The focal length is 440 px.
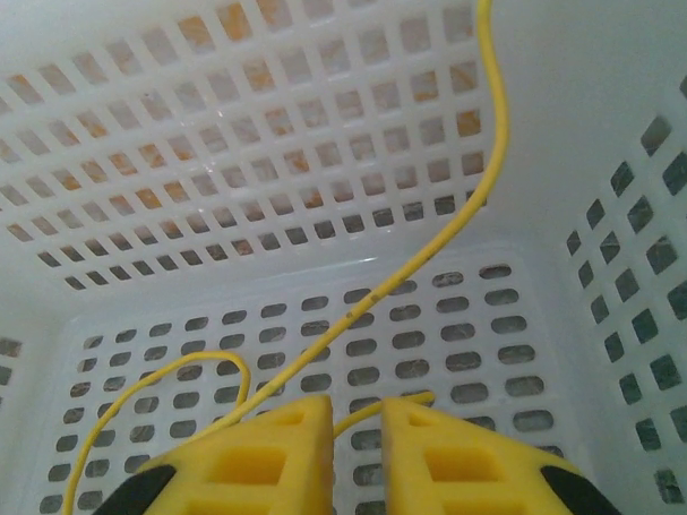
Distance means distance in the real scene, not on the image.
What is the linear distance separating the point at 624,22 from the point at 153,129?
12.0 cm

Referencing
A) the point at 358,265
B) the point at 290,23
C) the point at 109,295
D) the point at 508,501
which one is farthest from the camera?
the point at 109,295

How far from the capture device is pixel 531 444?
0.12 meters

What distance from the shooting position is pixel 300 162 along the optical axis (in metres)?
0.14

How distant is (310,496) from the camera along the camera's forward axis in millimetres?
65

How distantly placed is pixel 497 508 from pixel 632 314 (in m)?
0.07

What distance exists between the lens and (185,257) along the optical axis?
169 millimetres

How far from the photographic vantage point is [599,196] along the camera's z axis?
0.11m

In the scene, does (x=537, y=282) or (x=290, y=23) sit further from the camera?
(x=537, y=282)

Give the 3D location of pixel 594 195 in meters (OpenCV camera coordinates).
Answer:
(0.063, -0.016, 0.108)

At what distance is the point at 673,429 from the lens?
0.09 meters

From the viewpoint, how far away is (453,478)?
0.07 m

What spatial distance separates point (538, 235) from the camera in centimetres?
13.5

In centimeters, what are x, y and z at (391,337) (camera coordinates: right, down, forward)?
(1.5, 2.6, 14.1)

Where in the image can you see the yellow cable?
(374, 293)

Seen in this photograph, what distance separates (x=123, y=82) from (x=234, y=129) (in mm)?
31

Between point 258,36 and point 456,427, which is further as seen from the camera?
point 258,36

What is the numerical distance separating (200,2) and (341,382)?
0.360 ft
